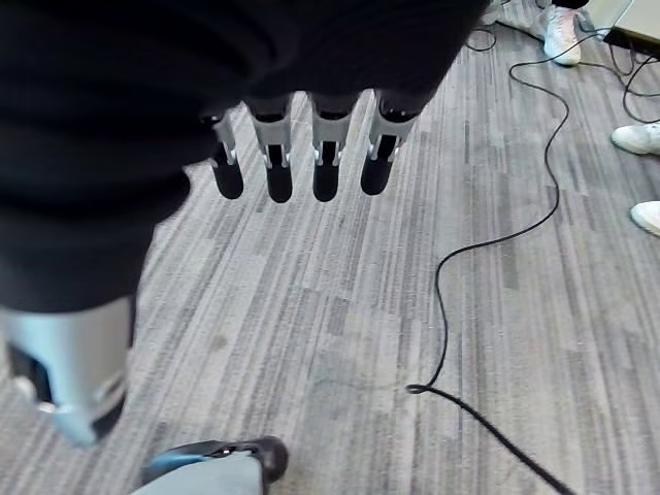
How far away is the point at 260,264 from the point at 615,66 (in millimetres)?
1955

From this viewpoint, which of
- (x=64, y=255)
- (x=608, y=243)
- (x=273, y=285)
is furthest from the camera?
(x=608, y=243)

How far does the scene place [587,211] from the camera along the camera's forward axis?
923mm

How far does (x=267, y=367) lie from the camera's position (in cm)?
59.3

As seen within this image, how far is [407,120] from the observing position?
0.427 ft

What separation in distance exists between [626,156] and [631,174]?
108mm

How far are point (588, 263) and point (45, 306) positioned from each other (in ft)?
3.440

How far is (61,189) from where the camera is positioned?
62 mm

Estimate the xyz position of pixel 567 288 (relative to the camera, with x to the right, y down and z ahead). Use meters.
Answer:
(0.581, 0.053, 0.769)

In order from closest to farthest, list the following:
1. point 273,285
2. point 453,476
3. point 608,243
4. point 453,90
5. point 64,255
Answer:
point 64,255 < point 453,476 < point 273,285 < point 608,243 < point 453,90

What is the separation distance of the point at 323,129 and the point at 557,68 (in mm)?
1820

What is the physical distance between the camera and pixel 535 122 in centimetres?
115.5

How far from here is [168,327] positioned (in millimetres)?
611

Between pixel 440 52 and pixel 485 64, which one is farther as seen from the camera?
pixel 485 64

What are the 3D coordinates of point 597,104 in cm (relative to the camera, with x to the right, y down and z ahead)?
(109.1, -64.2, 127.8)

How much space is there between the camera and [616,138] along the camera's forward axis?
1140 millimetres

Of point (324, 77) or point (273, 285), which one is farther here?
point (273, 285)

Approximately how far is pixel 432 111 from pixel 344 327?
864 millimetres

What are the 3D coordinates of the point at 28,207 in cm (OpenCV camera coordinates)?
(-5.6, -1.1, 6.2)

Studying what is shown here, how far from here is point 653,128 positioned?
1139 mm

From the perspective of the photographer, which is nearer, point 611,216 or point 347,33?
point 347,33

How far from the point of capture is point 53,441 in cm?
49.0

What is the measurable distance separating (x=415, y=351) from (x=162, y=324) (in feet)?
1.607
